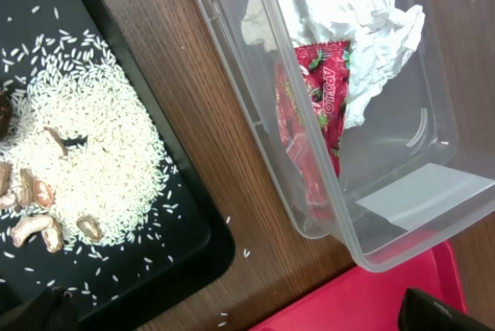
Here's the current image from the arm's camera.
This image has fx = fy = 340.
**Question:** How much more forward travel do the fingers need to be level with the red wrapper in cm?
**Answer:** About 19.7 cm.

**Question:** Left/right offset of the black tray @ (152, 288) with respect to the end effector in cm?
**Answer:** 7.0 cm left.

**Question:** Tell me the sideways distance I'd have to cover to line up with the red wrapper. (Unit: cm)
**Answer:** 6.3 cm right.

**Question:** Using the camera on the wrist, should the hand be nudged up or down to point right at the red wrapper?
**Answer:** Up.

